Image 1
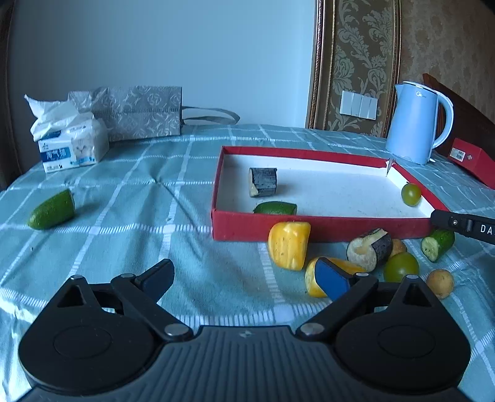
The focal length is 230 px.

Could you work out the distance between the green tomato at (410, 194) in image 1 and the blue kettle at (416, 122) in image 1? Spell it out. thirty-eight centimetres
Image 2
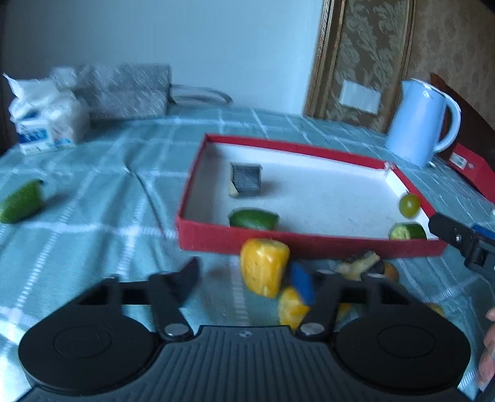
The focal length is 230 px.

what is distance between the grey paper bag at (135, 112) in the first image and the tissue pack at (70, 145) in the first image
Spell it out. eighteen centimetres
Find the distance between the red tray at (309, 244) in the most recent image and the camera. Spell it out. eighteen centimetres
